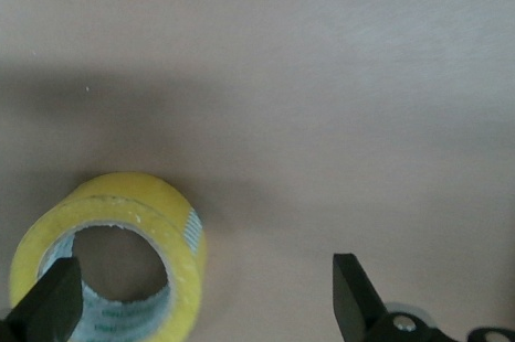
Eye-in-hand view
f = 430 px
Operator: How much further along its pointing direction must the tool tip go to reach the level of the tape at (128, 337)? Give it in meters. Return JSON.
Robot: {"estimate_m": 0.074}
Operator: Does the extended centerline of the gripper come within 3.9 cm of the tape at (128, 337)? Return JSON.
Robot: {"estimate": false}
